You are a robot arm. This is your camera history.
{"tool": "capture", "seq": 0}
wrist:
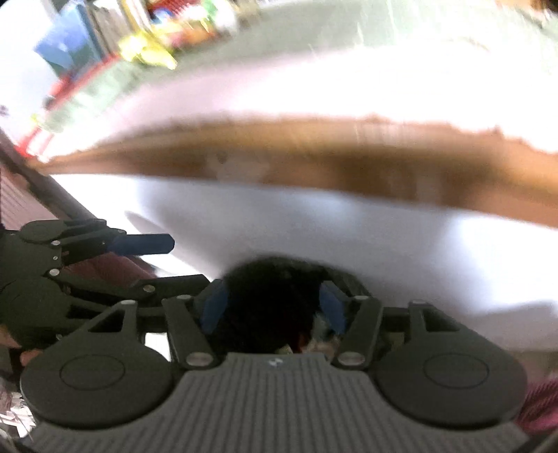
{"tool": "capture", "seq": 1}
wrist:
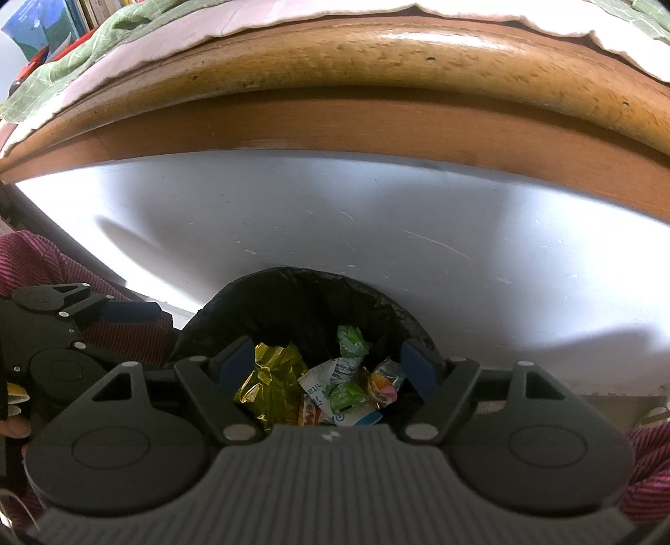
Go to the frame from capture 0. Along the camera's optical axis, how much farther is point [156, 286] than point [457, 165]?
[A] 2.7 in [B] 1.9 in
B
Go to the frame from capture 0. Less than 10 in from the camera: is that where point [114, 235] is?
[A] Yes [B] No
A
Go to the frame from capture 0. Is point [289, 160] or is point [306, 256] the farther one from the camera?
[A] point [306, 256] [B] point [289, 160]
A
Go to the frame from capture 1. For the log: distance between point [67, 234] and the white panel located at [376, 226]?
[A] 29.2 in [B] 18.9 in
A
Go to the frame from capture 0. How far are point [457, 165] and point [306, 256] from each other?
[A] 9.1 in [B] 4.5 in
A
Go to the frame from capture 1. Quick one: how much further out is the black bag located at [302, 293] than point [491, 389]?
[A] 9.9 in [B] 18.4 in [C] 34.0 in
A
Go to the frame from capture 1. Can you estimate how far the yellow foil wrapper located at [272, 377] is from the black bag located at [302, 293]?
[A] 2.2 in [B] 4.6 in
B
